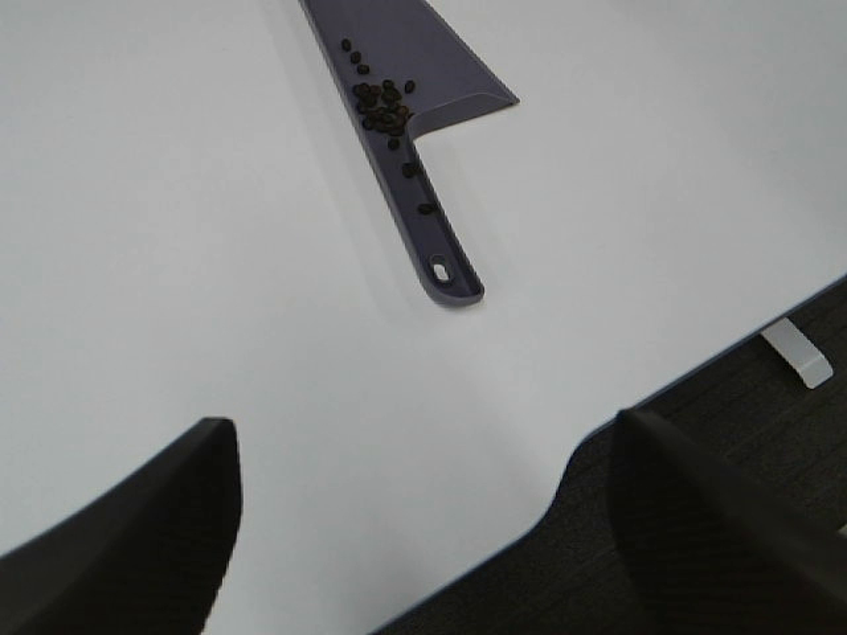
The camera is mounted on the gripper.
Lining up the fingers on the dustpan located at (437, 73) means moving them 1 inch right and 2 inches up.
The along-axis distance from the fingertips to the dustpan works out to 15 inches.
